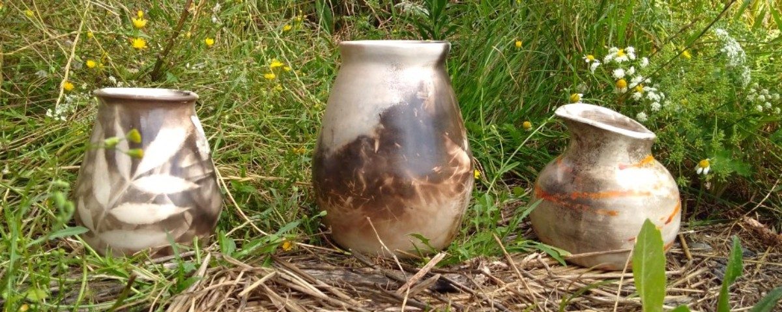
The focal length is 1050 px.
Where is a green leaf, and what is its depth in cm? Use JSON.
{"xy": [60, 234], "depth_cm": 104.5}
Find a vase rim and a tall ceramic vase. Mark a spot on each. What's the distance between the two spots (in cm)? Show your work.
Vase rim: pixel (394, 43), depth ≈ 116.8 cm
Tall ceramic vase: pixel (392, 150), depth ≈ 115.9 cm
Gap across the image ≈ 11.9 cm
Depth gap = 116.8 - 115.9 = 0.9 cm
Straight-line distance = √(gap across the image² + depth gap²) = √(11.9² + 0.9²) = 11.9 cm
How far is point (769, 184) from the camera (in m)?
1.448
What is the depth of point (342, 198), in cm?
118.3
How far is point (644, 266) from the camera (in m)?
1.067
